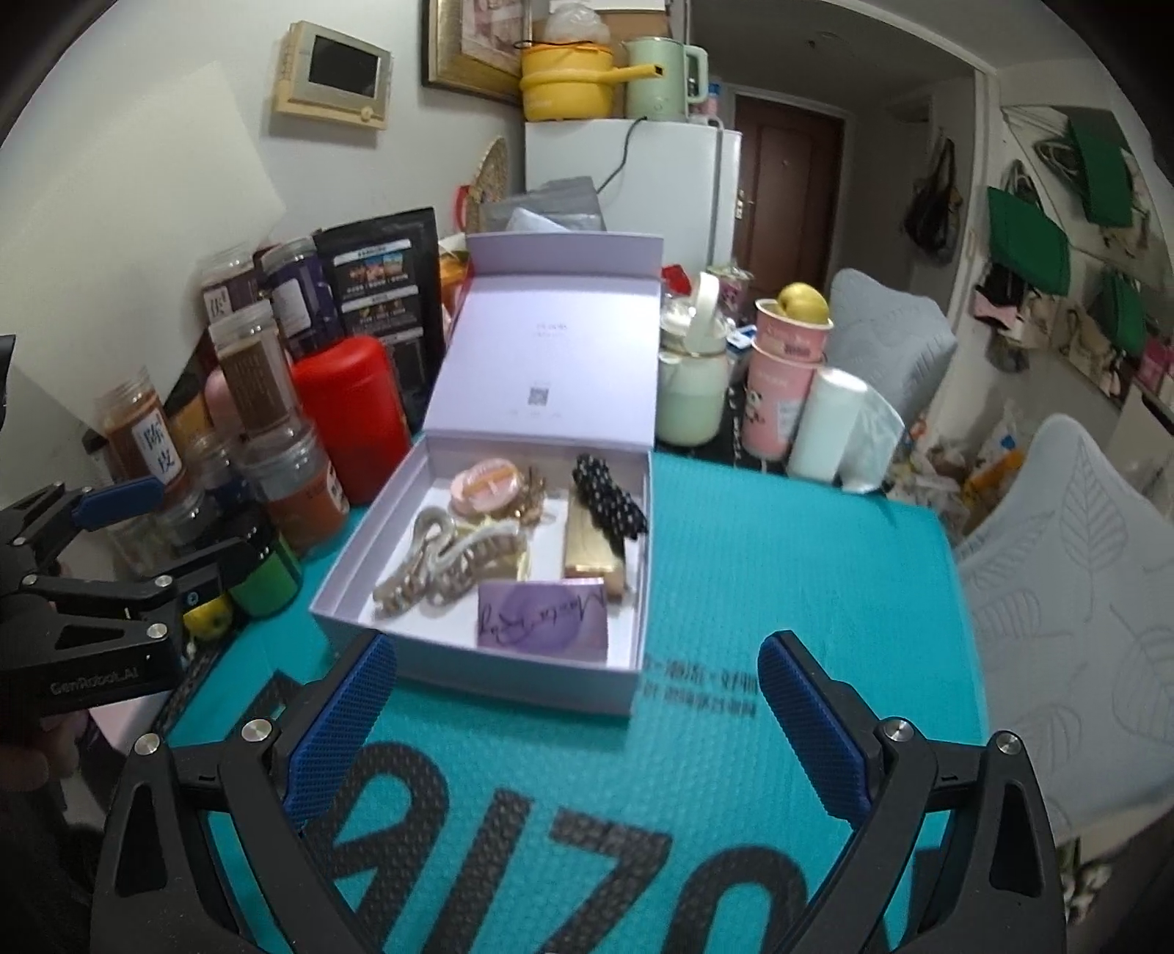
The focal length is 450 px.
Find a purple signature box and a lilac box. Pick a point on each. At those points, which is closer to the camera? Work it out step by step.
Purple signature box: at (532, 617), depth ≈ 29.7 cm
Lilac box: at (548, 376), depth ≈ 42.7 cm
Compare the depths: 29.7 < 42.7
Answer: purple signature box
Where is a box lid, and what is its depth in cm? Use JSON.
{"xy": [556, 339], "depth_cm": 44.2}
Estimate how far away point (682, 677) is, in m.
0.291
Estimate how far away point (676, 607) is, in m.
0.336
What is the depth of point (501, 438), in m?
0.412
